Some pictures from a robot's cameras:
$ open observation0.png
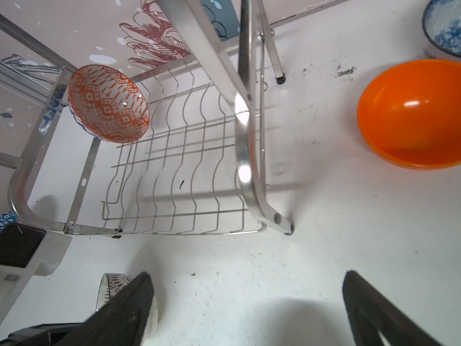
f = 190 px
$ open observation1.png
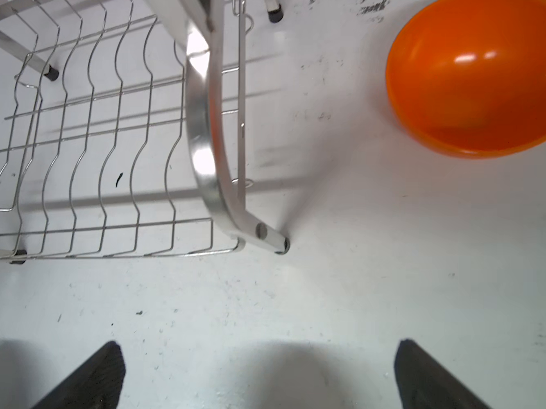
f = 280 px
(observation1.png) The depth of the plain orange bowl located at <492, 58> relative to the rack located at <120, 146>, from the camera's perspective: closer.
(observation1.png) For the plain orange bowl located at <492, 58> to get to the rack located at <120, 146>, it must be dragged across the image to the left.
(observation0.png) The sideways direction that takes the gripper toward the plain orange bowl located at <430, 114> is right.
